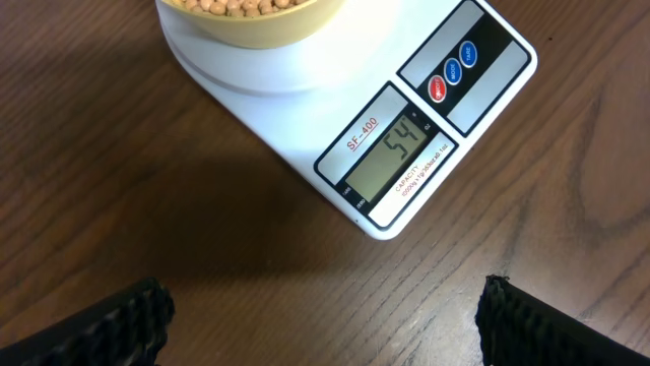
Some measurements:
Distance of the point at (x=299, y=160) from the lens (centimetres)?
18.2 centimetres

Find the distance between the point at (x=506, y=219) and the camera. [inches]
7.8 inches

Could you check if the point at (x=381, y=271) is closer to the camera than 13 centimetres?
No

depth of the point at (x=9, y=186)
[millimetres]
203 millimetres

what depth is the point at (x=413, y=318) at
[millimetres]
189 millimetres

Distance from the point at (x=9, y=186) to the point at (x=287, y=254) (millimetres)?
179 millimetres

